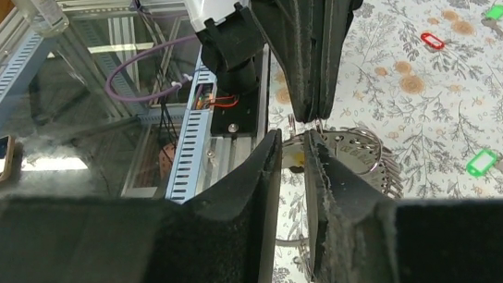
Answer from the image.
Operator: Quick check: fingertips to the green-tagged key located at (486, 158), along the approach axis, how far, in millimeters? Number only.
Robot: 162
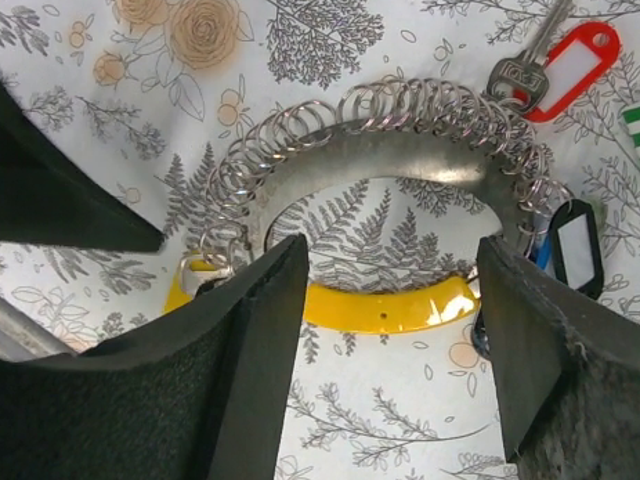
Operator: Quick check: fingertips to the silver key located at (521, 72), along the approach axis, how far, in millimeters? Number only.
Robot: 96
